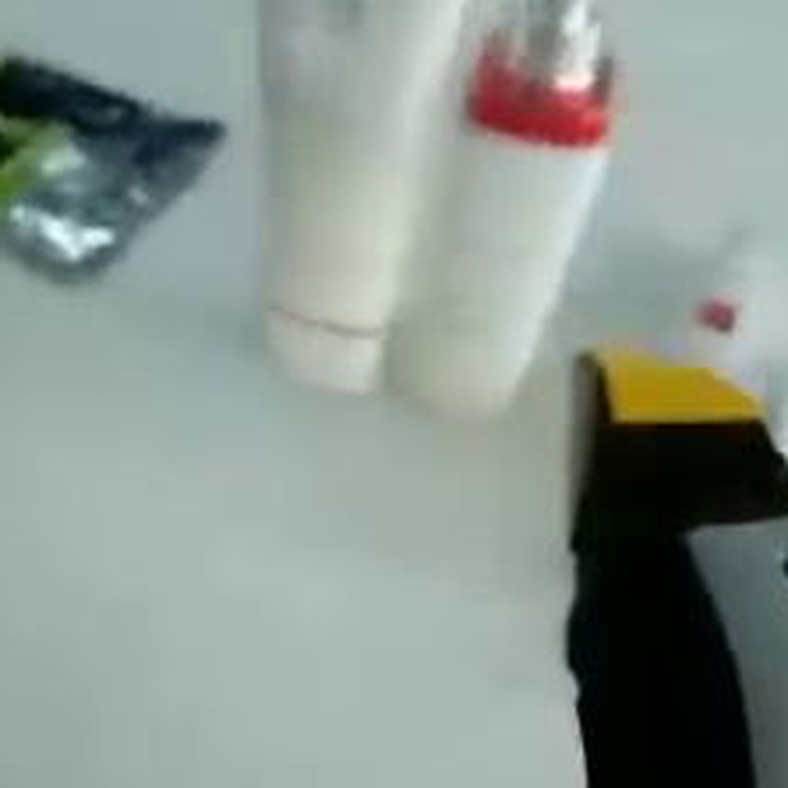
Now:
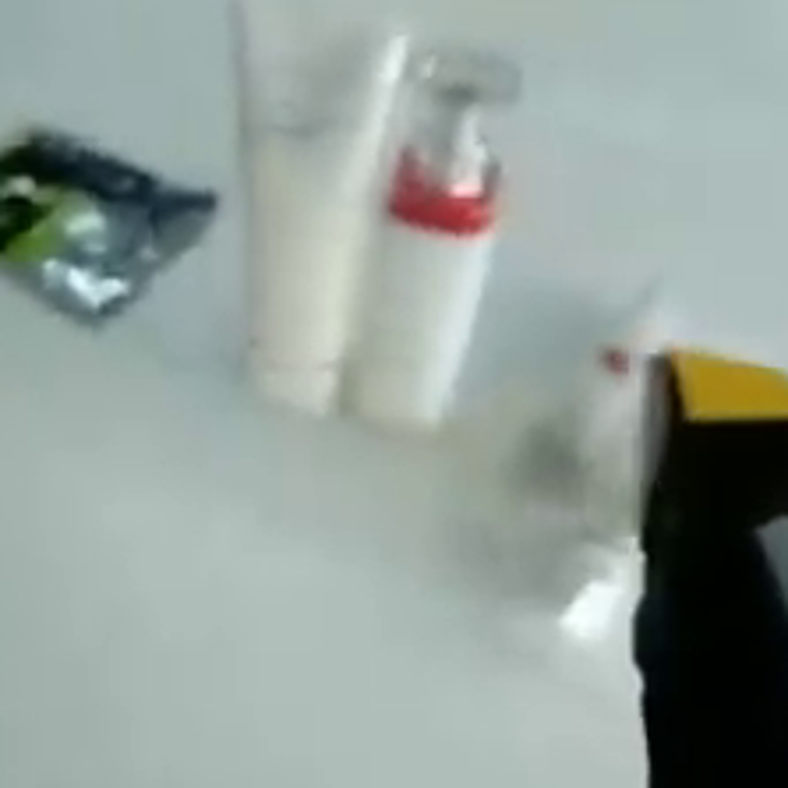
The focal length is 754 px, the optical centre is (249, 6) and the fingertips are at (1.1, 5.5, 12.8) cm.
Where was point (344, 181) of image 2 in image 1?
[406, 79]
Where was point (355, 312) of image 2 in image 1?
[411, 259]
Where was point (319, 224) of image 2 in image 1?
[370, 141]
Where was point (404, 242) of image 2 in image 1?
[488, 159]
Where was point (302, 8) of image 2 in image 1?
out of view
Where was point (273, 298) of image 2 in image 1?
[306, 242]
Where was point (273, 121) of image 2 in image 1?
out of view
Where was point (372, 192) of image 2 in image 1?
[447, 91]
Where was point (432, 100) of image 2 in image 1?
out of view
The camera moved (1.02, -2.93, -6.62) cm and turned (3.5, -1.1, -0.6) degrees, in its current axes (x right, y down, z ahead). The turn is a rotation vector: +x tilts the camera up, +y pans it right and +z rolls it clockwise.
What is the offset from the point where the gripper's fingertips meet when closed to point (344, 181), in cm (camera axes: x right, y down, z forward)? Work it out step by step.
Same point in image 1: (406, 79)
Lens distortion: small
With the camera's turn undone = (406, 79) rotated by (-3.5, 1.1, 0.6) degrees = (421, 128)
Parallax in x = 421 - 344 = 77 px
Pixels from centre = 421 - 249 = 172 px
Depth = (focal length * move right - pixels from centre * move ahead) / parallax = (754 * 1.02 - 172 * (-6.62)) / 77 = (769.08 - (-1138.64)) / 77 = 1907.72 / 77 = 24.8 cm
Right of the camera ≈ 3.2 cm
Down from the camera ≈ 5.9 cm
Offset = (right, down, depth) - fingertips = (3.2, 5.9, 24.8) - (1.1, 5.5, 12.8) = (2.1, 0.4, 12.0) cm
Between the fingers? no
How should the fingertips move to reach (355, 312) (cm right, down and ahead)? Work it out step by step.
Same point in image 1: (411, 259)
Lens distortion: large, but it has little effect on this depth
With the camera's turn undone = (411, 259) rotated by (-3.5, 1.1, 0.6) degrees = (427, 314)
Parallax in x = 427 - 355 = 72 px
Pixels from centre = 427 - 249 = 178 px
Depth = (focal length * move right - pixels from centre * move ahead) / parallax = (754 * 1.02 - 178 * (-6.62)) / 72 = (769.08 - (-1178.36)) / 72 = 1947.44 / 72 = 27.0 cm
Right of the camera ≈ 4.1 cm
Down from the camera ≈ 11.8 cm
Offset = (right, down, depth) - fingertips = (4.1, 11.8, 27.0) - (1.1, 5.5, 12.8) = (3.0, 6.3, 14.2) cm
Between the fingers? no
